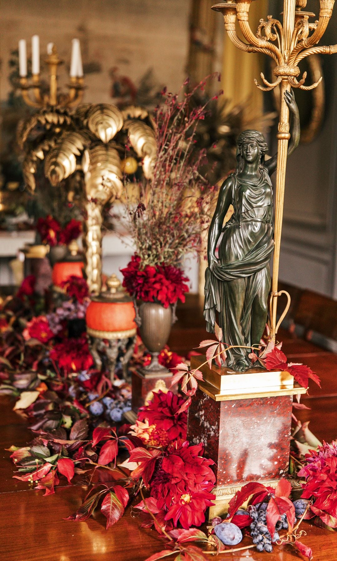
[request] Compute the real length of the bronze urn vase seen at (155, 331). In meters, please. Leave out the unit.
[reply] 0.13
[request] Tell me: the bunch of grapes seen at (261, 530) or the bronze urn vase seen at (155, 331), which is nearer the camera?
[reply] bunch of grapes
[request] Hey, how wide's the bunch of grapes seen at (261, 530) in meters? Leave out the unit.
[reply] 0.06
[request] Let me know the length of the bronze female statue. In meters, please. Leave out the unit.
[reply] 0.43
